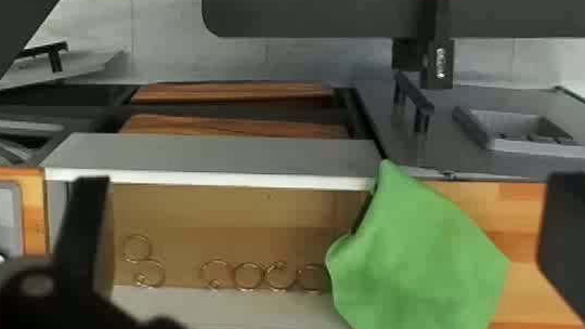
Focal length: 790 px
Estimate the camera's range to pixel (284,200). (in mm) ~860 millimetres
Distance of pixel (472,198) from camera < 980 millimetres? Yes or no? yes
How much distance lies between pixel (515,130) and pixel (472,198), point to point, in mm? ~247 millimetres
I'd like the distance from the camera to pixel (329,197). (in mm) ~858 millimetres
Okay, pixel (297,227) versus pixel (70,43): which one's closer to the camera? pixel (297,227)
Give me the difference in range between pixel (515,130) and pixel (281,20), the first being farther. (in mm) ~356 millimetres
